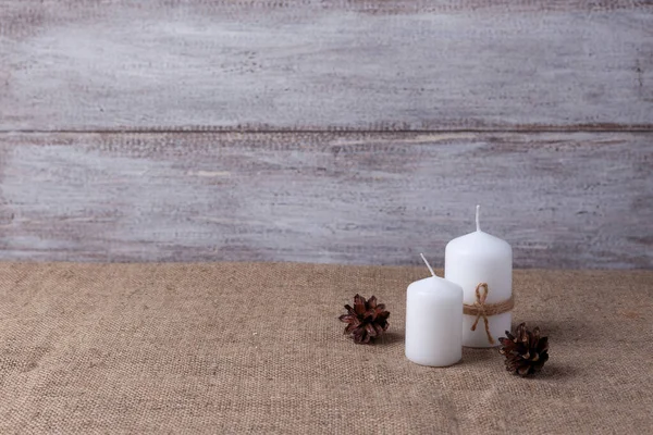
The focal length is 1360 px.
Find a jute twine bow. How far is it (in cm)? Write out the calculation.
Position in the image: (487, 309)
Opposite edges: (471, 330), (510, 295)
Size in pixels = sqrt((510 - 471)^2 + (330 - 295)^2) = 52 px
True size: about 4.6 cm
Distance = focal length * true size / size in pixels = 1360 * 4.6 / 52 = 120.3 cm
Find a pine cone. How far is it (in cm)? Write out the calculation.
Position in the image: (525, 350)
Opposite edges: (518, 326), (530, 373)
Size in pixels = sqrt((530 - 518)^2 + (373 - 326)^2) = 49 px
True size: about 4.1 cm
Distance = focal length * true size / size in pixels = 1360 * 4.1 / 49 = 113.8 cm
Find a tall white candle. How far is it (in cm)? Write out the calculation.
Position in the image: (476, 272)
Opposite edges: (477, 206), (489, 346)
Size in pixels = sqrt((489 - 477)^2 + (346 - 206)^2) = 141 px
True size: about 12.5 cm
Distance = focal length * true size / size in pixels = 1360 * 12.5 / 141 = 120.6 cm
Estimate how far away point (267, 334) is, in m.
1.237
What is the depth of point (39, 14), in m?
1.460
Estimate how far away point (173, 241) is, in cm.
152.1
